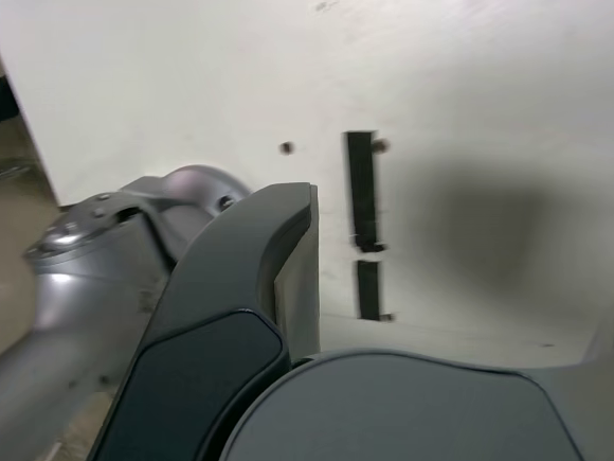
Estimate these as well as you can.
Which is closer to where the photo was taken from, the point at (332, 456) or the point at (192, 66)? The point at (332, 456).
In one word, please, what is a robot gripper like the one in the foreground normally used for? Grasping
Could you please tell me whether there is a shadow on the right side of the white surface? Yes, there is.
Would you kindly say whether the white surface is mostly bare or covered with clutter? Mostly bare
